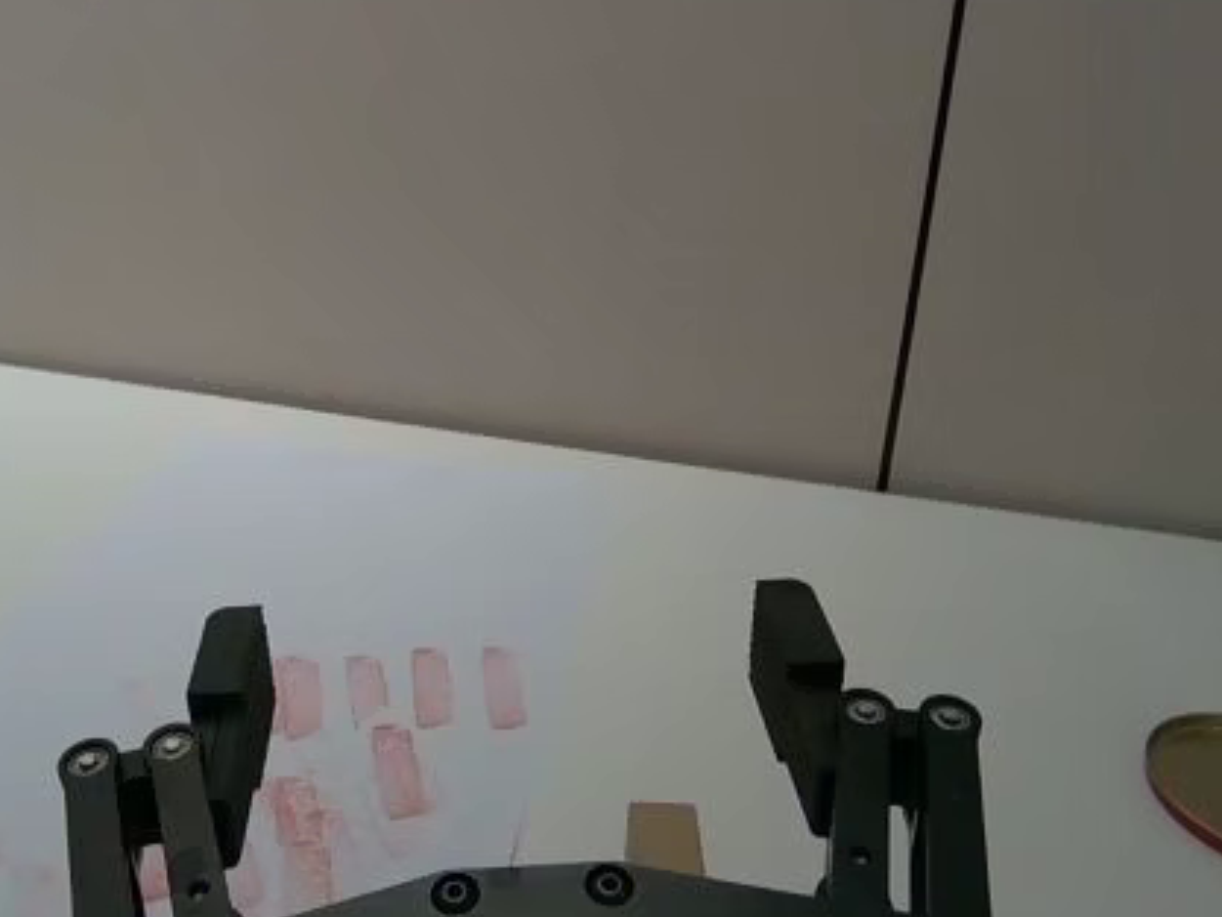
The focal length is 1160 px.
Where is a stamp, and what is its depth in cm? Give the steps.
Pixel: (666, 836)
Opposite edges: (628, 834), (698, 839)
Span in pixels = √((698 − 628)² + (839 − 834)²) = 70 px
Real span ≈ 1.8 cm
Distance from the camera = focal length × real span / span in pixels = 1160 × 1.8 / 70 = 29.8 cm
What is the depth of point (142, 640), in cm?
42.9
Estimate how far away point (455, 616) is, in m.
0.444
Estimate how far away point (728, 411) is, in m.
0.539
